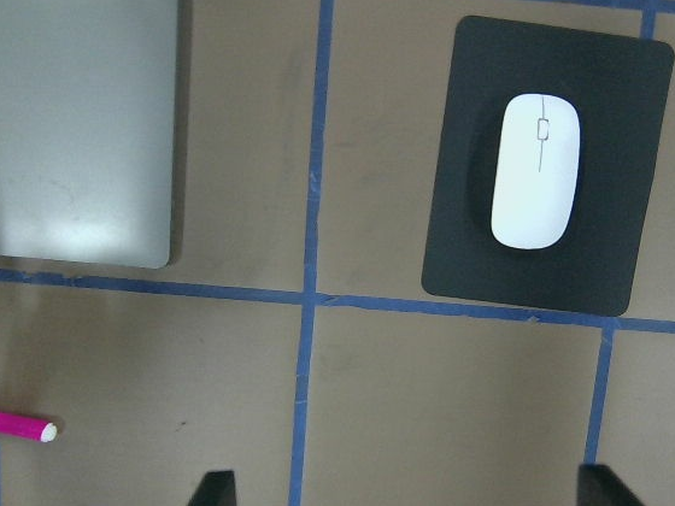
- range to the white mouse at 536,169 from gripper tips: 0.30m
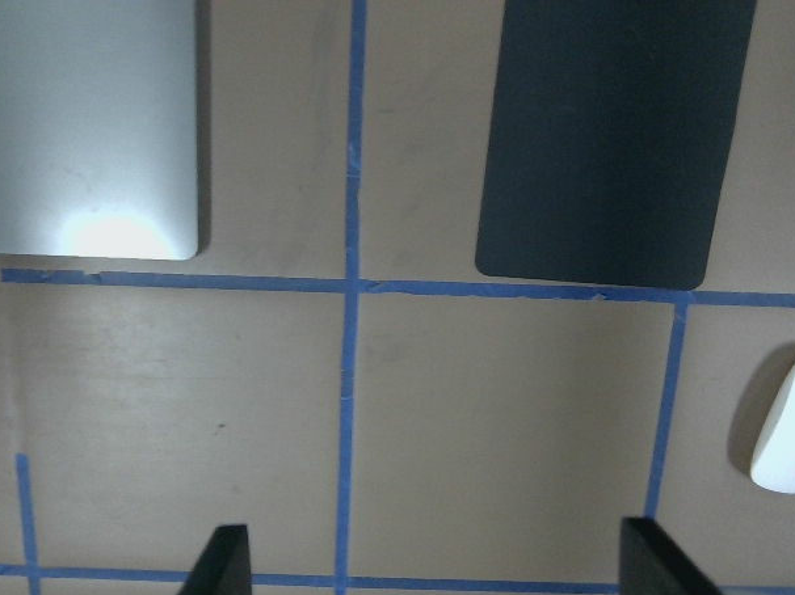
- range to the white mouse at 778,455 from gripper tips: 0.41m
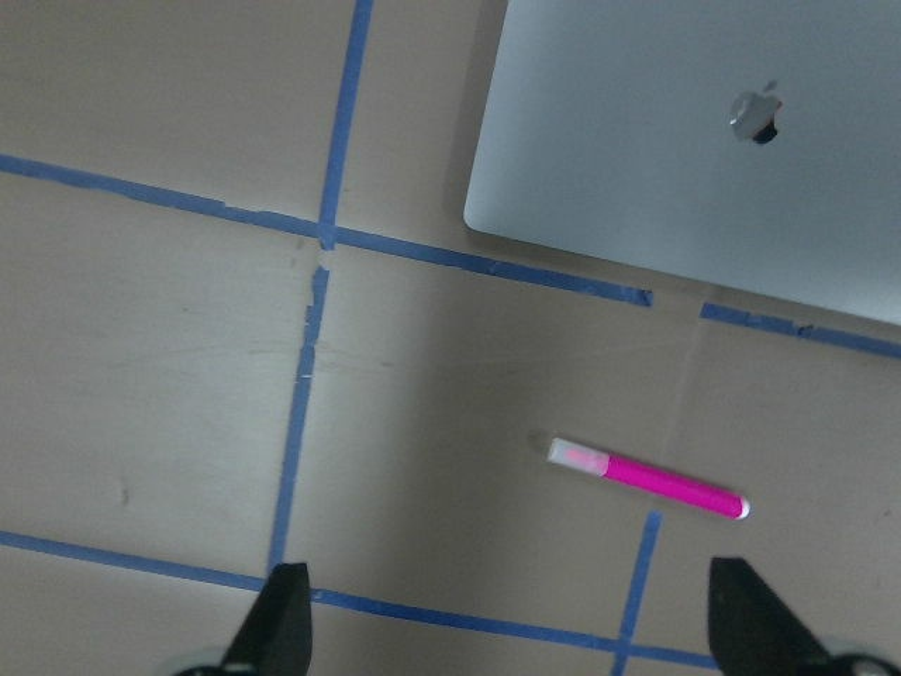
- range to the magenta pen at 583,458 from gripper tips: 0.27m
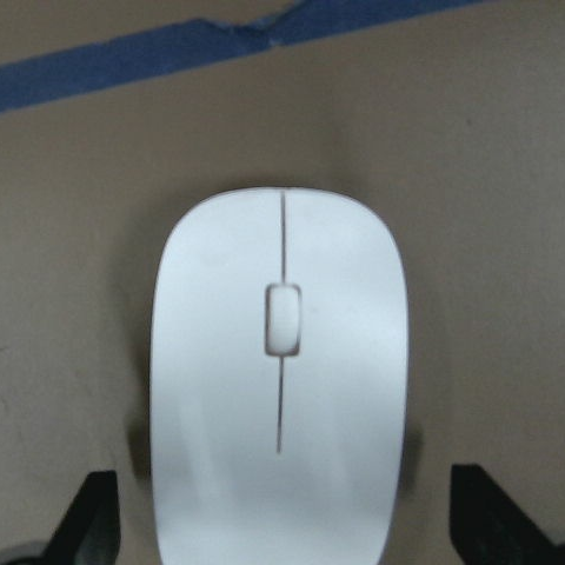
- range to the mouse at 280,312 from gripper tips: 0.07m
